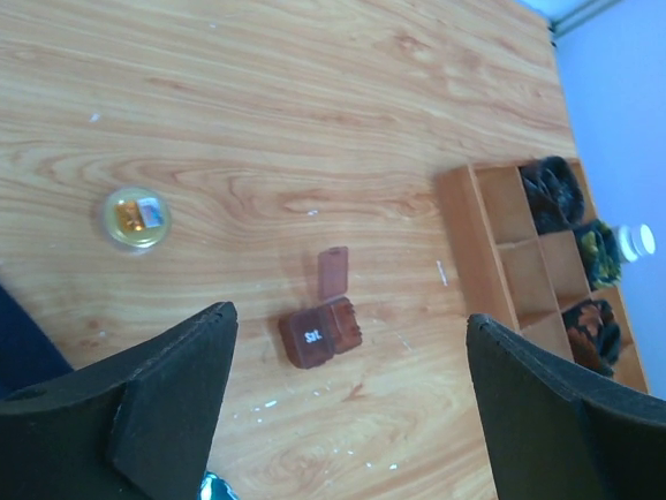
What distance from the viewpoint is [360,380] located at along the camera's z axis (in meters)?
0.36

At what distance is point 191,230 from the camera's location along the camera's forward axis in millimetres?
309

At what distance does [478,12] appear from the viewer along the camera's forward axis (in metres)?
0.61

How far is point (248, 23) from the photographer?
1.234ft

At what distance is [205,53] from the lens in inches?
13.62

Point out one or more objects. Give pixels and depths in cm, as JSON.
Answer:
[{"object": "yellow round lid", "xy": [135, 216], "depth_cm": 27.6}, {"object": "container", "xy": [320, 331], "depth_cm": 32.3}]

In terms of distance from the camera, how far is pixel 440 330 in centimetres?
42.8

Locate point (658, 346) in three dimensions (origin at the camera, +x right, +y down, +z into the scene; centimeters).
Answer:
(52.8, 15.6, 69.7)

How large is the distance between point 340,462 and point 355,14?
41.7 centimetres

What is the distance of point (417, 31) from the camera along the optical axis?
0.52m

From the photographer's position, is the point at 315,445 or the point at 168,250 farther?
the point at 315,445

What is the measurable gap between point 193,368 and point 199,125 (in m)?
0.26

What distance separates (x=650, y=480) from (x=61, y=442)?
7.9 centimetres

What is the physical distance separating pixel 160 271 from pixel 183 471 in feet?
0.66

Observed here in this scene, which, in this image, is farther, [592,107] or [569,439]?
[592,107]

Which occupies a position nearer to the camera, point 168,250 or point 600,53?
point 168,250

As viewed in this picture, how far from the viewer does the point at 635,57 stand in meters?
0.72

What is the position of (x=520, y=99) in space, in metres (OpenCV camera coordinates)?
(0.264, -0.212, 0.627)
